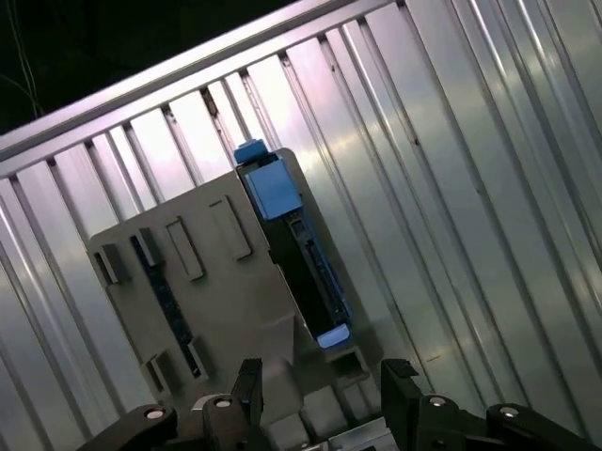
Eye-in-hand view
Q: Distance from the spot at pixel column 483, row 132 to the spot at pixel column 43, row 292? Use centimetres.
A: The segment joining the spot at pixel column 43, row 292 and the spot at pixel column 483, row 132 has a length of 44.5 centimetres.
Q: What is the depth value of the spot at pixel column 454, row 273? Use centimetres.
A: The camera is separated from the spot at pixel column 454, row 273 by 35.2 centimetres.
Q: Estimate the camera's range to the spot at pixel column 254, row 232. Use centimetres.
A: Seen from the camera, the spot at pixel column 254, row 232 lies at a depth of 34.2 centimetres.
